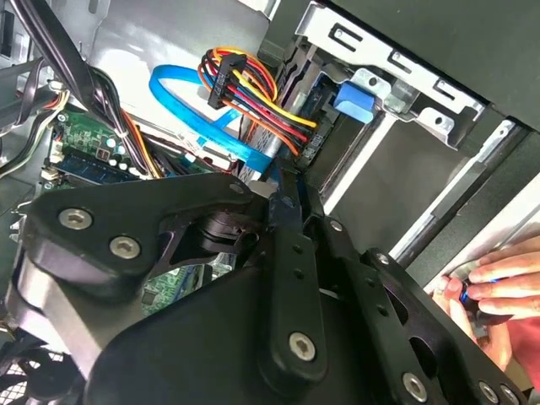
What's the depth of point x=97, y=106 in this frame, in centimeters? 21.7 cm
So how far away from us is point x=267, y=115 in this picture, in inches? 5.8 in
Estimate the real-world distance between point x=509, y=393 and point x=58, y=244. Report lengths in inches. 4.1 in
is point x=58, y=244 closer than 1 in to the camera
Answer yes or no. no
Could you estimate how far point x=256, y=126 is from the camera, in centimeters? 22.8 cm
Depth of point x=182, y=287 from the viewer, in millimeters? 360 mm
